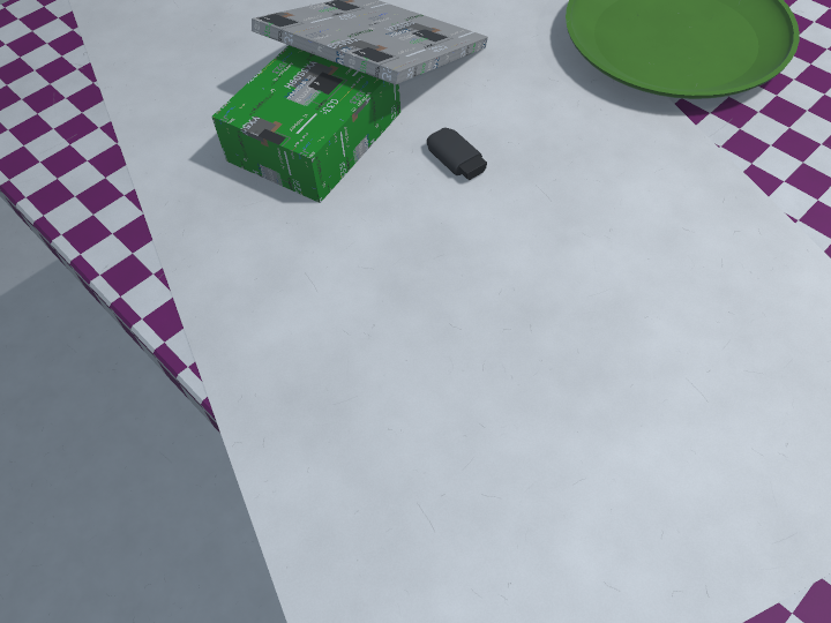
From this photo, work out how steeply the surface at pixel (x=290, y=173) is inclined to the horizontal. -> 90°.
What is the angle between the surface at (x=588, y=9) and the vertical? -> 63°.
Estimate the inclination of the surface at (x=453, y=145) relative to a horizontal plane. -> 0°.
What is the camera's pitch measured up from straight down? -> 35°.
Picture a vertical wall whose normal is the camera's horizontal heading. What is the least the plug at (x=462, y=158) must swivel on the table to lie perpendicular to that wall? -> 33°.
